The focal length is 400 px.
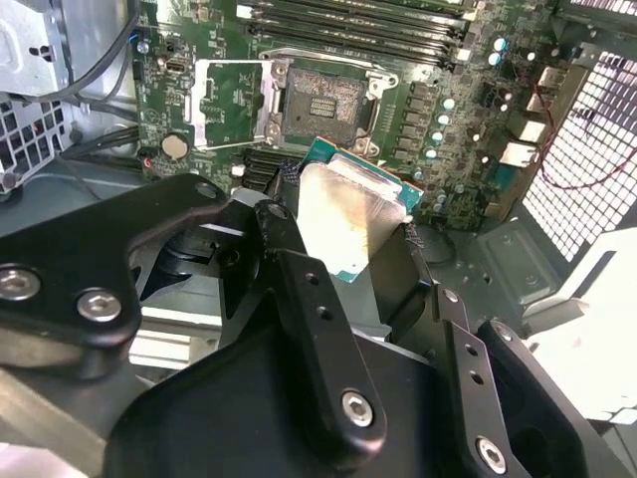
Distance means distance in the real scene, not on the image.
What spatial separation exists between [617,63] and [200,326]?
11.33 inches

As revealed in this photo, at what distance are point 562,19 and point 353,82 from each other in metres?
0.145

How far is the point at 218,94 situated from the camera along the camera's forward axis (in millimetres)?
298

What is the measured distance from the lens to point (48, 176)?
33.0 centimetres

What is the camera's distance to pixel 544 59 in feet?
0.900

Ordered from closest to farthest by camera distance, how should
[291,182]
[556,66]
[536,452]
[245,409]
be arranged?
1. [245,409]
2. [536,452]
3. [291,182]
4. [556,66]

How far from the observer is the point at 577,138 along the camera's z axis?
0.252 meters

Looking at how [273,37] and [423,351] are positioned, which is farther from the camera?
[273,37]

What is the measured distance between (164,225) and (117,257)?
0.052 feet

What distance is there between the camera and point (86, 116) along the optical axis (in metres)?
0.328

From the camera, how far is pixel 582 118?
25.1 cm

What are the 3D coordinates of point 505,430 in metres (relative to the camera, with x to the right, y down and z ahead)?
(0.035, 0.036, 0.073)

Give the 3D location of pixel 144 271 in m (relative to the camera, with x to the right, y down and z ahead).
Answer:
(-0.039, 0.008, 0.089)

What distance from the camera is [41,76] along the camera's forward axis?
0.704ft

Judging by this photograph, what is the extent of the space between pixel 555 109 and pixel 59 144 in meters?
0.380

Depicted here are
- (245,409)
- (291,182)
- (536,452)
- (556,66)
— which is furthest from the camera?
(556,66)

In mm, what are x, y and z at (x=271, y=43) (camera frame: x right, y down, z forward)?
(-32, -137, 277)

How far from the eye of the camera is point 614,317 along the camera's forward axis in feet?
0.775

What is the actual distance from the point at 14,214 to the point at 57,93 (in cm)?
11.2

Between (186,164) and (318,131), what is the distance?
115 mm

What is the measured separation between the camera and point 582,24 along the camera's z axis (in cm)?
25.5

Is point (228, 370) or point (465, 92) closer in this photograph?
point (228, 370)

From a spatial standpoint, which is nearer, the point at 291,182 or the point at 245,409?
the point at 245,409
